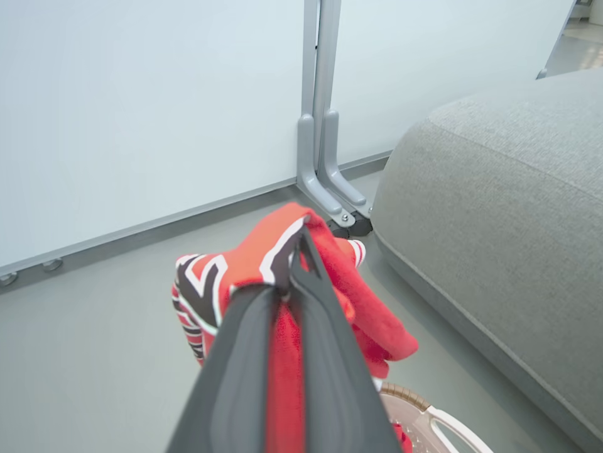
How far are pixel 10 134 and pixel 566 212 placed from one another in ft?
2.37

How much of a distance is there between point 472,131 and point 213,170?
46.6cm

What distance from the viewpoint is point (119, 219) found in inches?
22.92

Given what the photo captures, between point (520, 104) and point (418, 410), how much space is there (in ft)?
1.37

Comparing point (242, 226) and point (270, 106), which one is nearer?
point (270, 106)

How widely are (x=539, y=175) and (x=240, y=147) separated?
1.635 ft

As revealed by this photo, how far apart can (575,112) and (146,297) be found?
28.81 inches

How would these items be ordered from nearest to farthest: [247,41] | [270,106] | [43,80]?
[43,80] → [247,41] → [270,106]

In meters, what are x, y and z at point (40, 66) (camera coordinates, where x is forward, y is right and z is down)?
(0.385, -0.367, -0.226)

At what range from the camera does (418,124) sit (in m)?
0.48

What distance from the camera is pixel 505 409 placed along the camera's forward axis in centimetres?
47.5

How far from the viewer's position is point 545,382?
388 millimetres

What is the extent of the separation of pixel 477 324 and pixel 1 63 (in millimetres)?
745

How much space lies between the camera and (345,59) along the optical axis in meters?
0.65

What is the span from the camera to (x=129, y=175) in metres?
0.54

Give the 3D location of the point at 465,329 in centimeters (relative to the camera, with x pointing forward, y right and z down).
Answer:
(48.2, 24.6, 15.5)

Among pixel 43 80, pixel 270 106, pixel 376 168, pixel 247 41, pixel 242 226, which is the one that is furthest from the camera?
pixel 376 168

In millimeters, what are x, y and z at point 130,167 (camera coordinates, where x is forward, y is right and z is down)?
(537, -313, -108)

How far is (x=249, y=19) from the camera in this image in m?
0.51

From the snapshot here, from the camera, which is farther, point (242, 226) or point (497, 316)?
point (242, 226)

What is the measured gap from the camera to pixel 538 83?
0.52 m

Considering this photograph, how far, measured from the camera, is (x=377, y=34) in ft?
2.16
